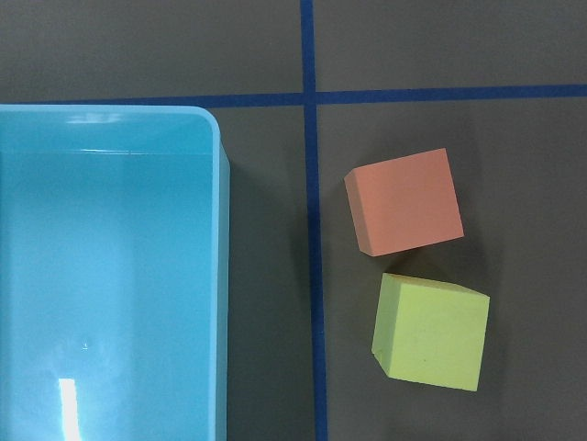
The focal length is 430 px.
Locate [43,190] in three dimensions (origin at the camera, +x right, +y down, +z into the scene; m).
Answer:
(-0.196, -0.025, 0.334)

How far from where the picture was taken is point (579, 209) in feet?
1.12

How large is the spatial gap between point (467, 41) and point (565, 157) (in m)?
0.12

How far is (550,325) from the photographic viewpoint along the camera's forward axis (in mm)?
341

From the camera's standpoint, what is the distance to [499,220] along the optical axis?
340 millimetres

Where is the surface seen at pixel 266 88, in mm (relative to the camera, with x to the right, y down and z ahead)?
(-21, -106, 338)

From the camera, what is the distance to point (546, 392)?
0.34 m

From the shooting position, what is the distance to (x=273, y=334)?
13.37 inches

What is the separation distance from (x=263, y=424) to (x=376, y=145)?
0.24 m

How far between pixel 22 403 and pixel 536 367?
41.0 centimetres

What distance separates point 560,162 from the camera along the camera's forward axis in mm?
340

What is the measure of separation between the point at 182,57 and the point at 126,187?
112 millimetres

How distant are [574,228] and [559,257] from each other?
26 mm

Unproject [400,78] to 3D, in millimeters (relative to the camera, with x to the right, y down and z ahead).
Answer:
(85, -114, 338)

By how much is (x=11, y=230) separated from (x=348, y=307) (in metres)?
0.27

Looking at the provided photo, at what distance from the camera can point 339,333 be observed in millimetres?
340

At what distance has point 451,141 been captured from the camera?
0.34 metres

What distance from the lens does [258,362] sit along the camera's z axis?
340 mm
